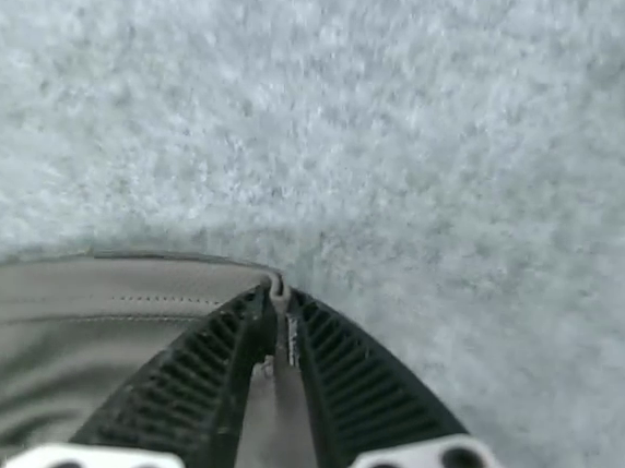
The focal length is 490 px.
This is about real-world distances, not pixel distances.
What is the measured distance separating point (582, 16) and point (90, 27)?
0.465 ft

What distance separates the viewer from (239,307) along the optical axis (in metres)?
0.120

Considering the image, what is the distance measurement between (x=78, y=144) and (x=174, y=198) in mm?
32

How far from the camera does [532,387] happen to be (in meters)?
0.162

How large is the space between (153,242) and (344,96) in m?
0.074

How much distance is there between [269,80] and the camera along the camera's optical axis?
0.146m

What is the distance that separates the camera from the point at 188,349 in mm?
103

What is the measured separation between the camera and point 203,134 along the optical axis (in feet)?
0.488

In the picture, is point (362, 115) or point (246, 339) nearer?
point (246, 339)

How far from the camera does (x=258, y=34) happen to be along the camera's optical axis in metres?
0.144

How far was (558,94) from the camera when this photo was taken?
0.146 m

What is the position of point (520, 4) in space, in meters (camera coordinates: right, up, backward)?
(0.059, 0.065, -0.142)

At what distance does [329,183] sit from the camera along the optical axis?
0.150 metres

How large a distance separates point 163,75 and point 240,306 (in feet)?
0.241

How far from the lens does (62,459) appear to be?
2.93 inches

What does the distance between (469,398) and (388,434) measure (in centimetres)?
9.1

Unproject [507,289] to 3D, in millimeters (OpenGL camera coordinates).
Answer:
(61, -18, -156)

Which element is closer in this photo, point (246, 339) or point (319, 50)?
point (246, 339)

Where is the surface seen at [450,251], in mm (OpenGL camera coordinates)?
(43, -5, -154)

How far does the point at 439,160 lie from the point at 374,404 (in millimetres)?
83
